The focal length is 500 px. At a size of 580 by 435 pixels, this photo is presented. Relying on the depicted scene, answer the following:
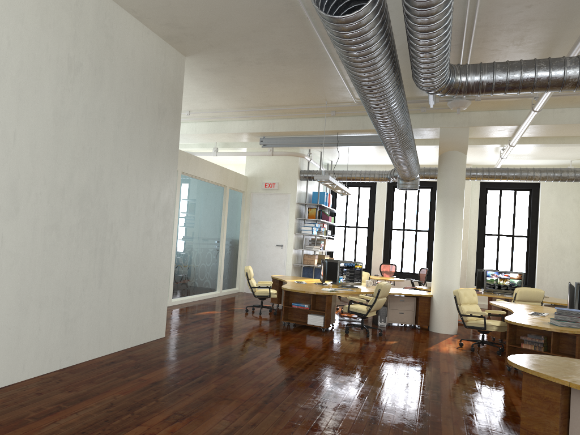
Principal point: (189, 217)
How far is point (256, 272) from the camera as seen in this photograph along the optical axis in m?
15.0

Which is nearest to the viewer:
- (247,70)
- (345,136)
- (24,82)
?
(24,82)

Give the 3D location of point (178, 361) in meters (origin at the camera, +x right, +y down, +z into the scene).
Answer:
(-0.14, 1.83, 6.39)

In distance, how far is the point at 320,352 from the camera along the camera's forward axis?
24.7 feet

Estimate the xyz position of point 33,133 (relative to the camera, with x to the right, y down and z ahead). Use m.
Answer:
(-1.59, -0.86, 5.12)

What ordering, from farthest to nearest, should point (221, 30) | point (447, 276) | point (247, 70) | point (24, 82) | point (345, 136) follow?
point (345, 136) → point (447, 276) → point (247, 70) → point (221, 30) → point (24, 82)

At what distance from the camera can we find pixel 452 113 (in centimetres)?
1004

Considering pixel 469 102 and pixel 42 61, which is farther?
pixel 469 102

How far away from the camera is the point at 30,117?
16.7 feet

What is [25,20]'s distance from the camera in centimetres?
495

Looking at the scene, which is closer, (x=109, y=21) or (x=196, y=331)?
(x=109, y=21)

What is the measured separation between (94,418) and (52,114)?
3085 millimetres

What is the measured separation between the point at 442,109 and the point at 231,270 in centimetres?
712

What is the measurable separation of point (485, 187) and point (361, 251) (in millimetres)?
7811

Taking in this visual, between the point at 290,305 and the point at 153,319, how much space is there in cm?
345

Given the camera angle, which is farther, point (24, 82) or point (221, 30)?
point (221, 30)

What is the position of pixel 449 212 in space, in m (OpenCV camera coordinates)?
(5.28, -0.11, 10.21)

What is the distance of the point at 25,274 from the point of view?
16.8ft

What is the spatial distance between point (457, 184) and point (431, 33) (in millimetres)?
7140

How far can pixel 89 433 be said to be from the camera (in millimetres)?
3964

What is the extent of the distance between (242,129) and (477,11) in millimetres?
6641

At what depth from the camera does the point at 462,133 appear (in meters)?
9.98

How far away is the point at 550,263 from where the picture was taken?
14852mm
